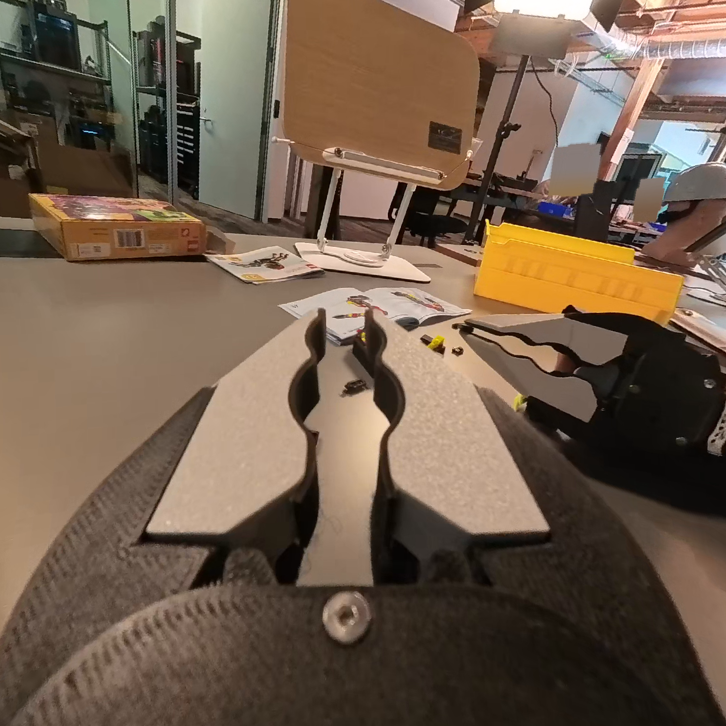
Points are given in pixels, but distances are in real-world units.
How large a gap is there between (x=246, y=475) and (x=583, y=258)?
64.8 cm

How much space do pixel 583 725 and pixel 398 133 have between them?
0.700 meters

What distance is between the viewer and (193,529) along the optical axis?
0.211 feet

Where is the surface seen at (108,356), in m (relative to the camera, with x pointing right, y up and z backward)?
(-0.188, 0.006, -0.278)

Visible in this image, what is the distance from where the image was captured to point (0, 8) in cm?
336.8

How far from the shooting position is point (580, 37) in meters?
4.716

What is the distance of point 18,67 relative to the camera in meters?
3.552

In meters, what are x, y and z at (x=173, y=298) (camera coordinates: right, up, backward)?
(-0.197, 0.068, -0.390)

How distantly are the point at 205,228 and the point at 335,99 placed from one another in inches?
10.60

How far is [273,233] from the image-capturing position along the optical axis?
385.3 cm

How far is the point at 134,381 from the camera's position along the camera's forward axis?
26.0 centimetres

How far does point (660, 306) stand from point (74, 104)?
5.465 meters

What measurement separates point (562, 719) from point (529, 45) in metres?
1.234

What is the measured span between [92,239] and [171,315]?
6.47 inches

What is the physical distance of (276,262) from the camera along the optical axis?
557mm

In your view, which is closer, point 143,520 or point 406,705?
point 406,705

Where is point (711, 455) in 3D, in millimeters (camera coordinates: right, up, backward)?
(217, -57, -254)

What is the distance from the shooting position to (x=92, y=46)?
3.838 meters

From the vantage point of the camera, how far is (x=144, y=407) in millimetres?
240
